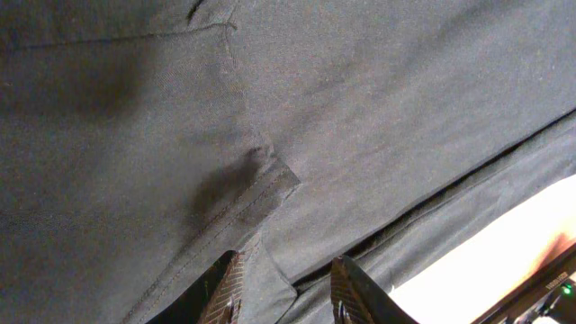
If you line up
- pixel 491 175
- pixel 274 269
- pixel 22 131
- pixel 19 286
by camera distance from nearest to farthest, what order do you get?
1. pixel 22 131
2. pixel 19 286
3. pixel 274 269
4. pixel 491 175

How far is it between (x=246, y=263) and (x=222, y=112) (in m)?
0.097

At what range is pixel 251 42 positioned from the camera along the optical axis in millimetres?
131

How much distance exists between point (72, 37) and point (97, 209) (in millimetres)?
73

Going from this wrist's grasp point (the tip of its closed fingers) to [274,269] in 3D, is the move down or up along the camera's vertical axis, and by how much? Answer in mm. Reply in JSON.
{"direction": "down", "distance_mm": 38}

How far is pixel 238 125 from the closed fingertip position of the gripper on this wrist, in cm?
7.6

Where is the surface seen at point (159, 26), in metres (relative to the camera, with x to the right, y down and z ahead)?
(-0.051, -0.054, 0.114)

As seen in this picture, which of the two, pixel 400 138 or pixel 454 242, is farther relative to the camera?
pixel 454 242

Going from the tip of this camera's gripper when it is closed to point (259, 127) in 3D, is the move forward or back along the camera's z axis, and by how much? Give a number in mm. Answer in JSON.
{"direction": "forward", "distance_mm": 55}

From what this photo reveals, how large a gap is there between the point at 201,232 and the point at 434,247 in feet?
0.731

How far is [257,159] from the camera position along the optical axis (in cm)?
15.7

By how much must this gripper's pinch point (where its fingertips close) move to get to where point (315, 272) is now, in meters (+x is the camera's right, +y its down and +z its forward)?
(0.020, 0.048, 0.122)

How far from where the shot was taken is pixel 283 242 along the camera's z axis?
190mm

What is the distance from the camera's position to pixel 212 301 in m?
0.064

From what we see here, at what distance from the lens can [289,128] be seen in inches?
6.21

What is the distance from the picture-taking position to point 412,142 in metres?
0.204

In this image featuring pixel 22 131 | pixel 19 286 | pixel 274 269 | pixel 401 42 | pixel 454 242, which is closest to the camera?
pixel 22 131

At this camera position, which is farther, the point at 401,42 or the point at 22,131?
the point at 401,42

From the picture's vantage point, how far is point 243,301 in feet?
0.639

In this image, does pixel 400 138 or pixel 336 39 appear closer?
pixel 336 39

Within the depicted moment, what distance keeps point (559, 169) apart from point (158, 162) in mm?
409

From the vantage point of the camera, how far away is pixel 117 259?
147 millimetres

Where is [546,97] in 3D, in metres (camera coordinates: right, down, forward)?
(0.227, -0.057, 0.255)

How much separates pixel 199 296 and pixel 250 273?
13.2 centimetres

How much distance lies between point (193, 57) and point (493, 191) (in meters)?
0.295

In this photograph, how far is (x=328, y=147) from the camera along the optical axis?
0.572ft

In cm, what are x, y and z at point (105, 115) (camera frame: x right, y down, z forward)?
(-7.5, -1.9, 11.9)
